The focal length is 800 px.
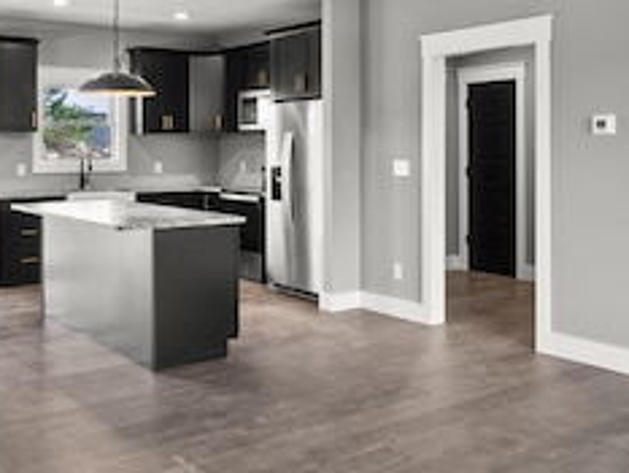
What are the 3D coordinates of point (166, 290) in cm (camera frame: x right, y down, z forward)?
(-90, 30, 478)

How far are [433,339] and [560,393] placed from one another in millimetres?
1282

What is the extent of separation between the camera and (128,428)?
3834mm

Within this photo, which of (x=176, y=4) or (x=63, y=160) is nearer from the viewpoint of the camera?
(x=176, y=4)

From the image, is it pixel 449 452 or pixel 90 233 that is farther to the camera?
pixel 90 233

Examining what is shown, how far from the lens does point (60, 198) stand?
25.4ft

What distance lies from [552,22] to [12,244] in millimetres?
5135

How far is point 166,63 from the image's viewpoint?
8.52 m

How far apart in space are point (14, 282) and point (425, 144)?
160 inches

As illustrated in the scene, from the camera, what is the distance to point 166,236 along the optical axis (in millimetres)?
4797

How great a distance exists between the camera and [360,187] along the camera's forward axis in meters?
6.56

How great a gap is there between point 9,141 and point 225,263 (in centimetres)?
392

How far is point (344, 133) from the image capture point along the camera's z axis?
638 centimetres

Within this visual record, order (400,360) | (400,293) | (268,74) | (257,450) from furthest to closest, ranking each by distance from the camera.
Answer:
(268,74)
(400,293)
(400,360)
(257,450)

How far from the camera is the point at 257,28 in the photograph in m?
8.48

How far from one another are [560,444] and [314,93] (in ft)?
12.2

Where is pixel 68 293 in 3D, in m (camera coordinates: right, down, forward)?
(-1.77, 0.39, 5.72)

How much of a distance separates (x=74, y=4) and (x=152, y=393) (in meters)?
4.10

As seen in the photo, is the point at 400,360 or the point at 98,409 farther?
the point at 400,360

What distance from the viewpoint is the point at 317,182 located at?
652 centimetres

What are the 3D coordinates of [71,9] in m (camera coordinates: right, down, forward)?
(-2.30, -2.14, 7.21)

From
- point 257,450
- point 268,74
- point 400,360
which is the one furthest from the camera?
point 268,74

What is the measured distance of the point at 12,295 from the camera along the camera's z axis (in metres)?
7.02
